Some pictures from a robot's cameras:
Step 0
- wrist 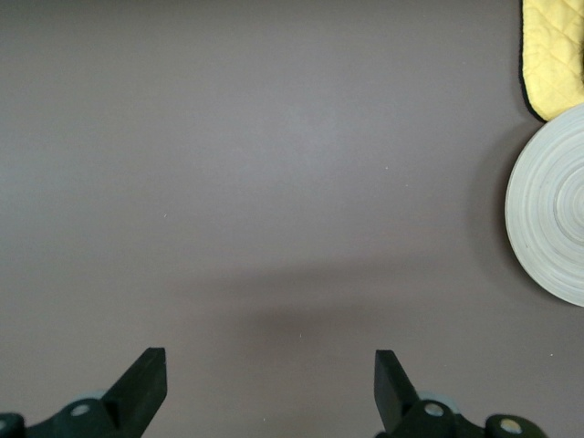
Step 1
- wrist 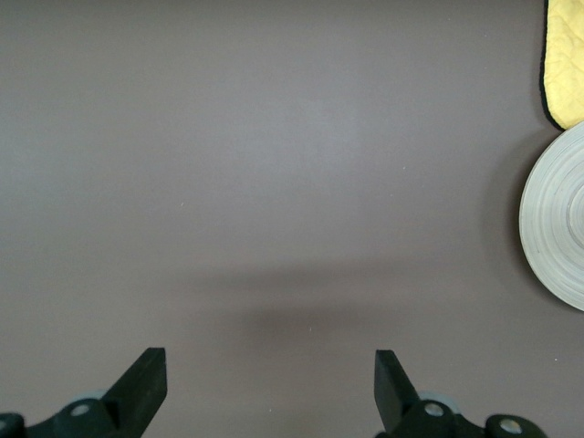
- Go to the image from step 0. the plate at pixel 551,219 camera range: 19.8 inches
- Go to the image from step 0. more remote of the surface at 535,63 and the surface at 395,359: the surface at 535,63
